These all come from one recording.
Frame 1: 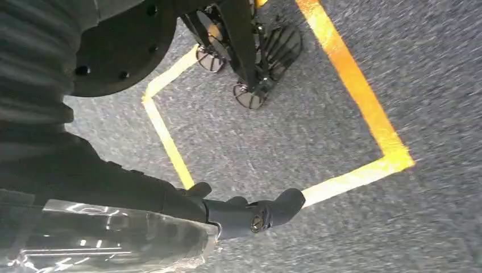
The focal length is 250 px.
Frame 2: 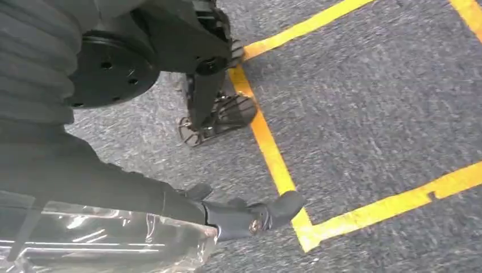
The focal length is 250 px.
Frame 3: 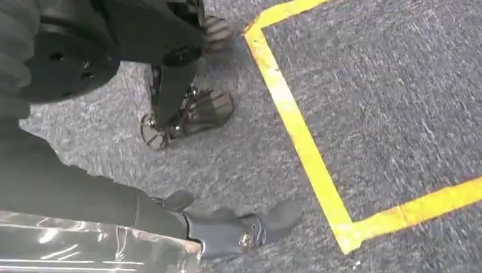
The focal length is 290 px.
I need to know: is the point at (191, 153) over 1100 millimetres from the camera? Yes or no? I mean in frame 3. No.
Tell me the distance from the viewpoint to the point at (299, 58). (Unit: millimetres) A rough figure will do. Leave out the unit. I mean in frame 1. 539
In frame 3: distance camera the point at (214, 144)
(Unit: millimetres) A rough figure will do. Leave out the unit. 671
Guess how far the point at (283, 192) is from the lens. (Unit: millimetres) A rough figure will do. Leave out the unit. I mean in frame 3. 623
